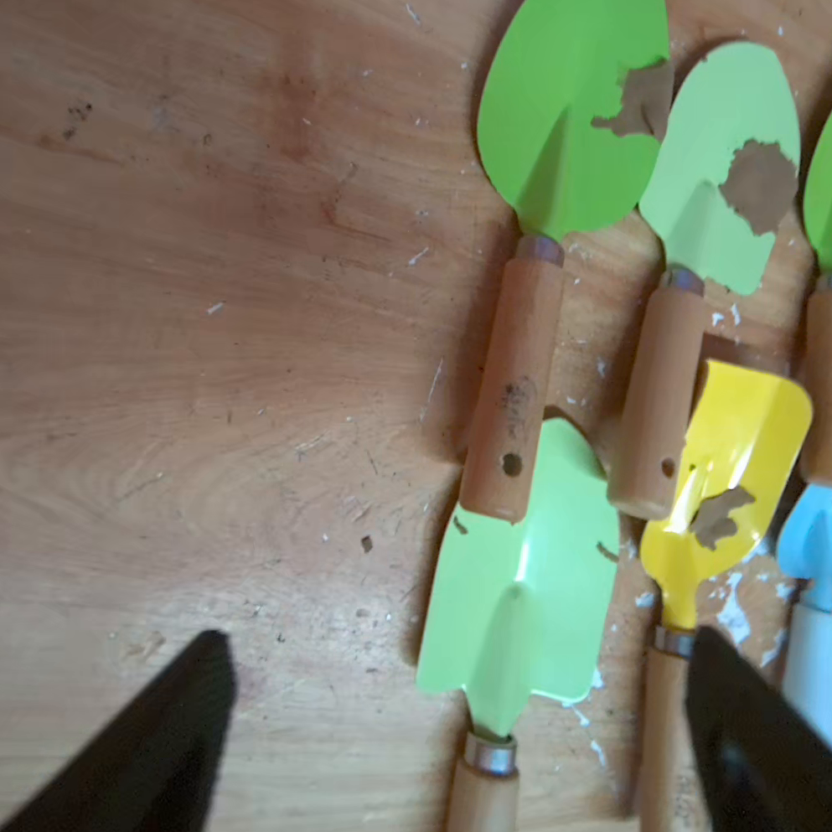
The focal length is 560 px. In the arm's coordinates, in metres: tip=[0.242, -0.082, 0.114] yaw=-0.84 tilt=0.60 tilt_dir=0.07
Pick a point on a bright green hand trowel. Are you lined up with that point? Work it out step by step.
Bright green hand trowel: at (521, 591)
Spot straight below the gripper: (334, 501)
Offset right in the image ≈ 0.069 m
Offset up in the image ≈ -0.038 m
Image right, in the arm's axes = (cos(yaw), sin(yaw)) = (cos(-0.84), sin(-0.84)) = (0.667, -0.745)
Image up, in the arm's axes = (-sin(yaw), cos(yaw)) = (0.745, 0.667)
Move = offset right · image right + offset up · image up = 0.069 · (0.667, -0.745) + (-0.038) · (0.745, 0.667) = (0.018, -0.077) m
Goal = tip + move = (0.242, -0.082) + (0.018, -0.077) = (0.260, -0.159) m
Length of the move = √(0.018² + (-0.077)²) = 0.079 m
Lined up (within 0.02 m)? 0.079 ≥ 0.02, so no
